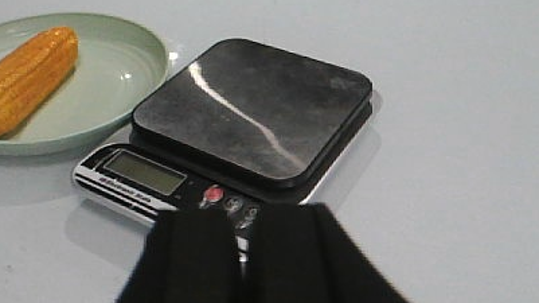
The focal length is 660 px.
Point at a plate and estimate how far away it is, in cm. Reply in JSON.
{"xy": [121, 63], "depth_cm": 57.5}
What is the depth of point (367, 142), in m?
0.490
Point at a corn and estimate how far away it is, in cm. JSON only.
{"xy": [8, 92], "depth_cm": 48.5}
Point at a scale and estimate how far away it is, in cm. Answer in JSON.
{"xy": [245, 131], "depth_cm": 44.1}
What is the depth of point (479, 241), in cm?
40.8
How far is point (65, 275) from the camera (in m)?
0.391
